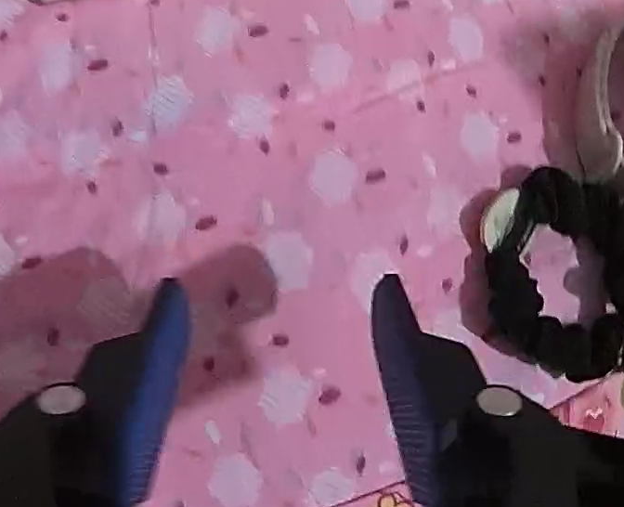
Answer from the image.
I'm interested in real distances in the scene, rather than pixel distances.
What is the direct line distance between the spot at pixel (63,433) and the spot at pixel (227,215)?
about 9.8 centimetres
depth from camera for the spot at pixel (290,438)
about 15.8 centimetres
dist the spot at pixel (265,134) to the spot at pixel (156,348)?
about 9.0 centimetres
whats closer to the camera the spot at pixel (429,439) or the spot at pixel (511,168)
the spot at pixel (429,439)
